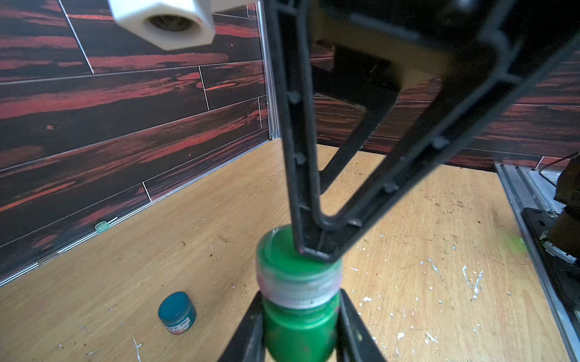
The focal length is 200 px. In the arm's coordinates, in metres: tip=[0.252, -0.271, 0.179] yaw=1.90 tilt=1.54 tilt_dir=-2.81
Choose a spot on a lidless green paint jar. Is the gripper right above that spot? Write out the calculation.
Lidless green paint jar: pixel (299, 282)
Where the gripper would land: (297, 297)
Error right in the picture ~ 0.004 m
Error up in the picture ~ -0.017 m (measured parallel to the ground, though from here the point appears above the landing spot)
Picture right, in the arm's axes = (cos(yaw), sin(yaw)) = (cos(1.90), sin(1.90)) = (-0.323, 0.946)
Picture up, in the arm's axes = (-sin(yaw), cos(yaw)) = (-0.946, -0.323)
Move = error right * picture right + error up * picture up = 0.004 * (-0.323, 0.946) + (-0.017) * (-0.946, -0.323) = (0.015, 0.009) m
Target = tip + move = (0.252, -0.271) + (0.015, 0.009) = (0.267, -0.262) m
Length of the move = sqrt(0.015**2 + 0.009**2) = 0.017 m
Lined up (within 0.02 m)? 0.017 < 0.02, so yes
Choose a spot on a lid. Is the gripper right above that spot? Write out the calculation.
Lid: pixel (176, 302)
Where the gripper would land: (297, 297)
Error right in the picture ~ -0.156 m
Error up in the picture ~ 0.089 m (measured parallel to the ground, though from here the point appears below the landing spot)
Picture right, in the arm's axes = (cos(yaw), sin(yaw)) = (cos(1.90), sin(1.90)) = (-0.323, 0.946)
Picture up, in the arm's axes = (-sin(yaw), cos(yaw)) = (-0.946, -0.323)
Move = error right * picture right + error up * picture up = -0.156 * (-0.323, 0.946) + 0.089 * (-0.946, -0.323) = (-0.034, -0.176) m
Target = tip + move = (0.252, -0.271) + (-0.034, -0.176) = (0.218, -0.447) m
Length of the move = sqrt((-0.034)**2 + (-0.176)**2) = 0.179 m
Lined up (within 0.02 m)? 0.179 >= 0.02, so no
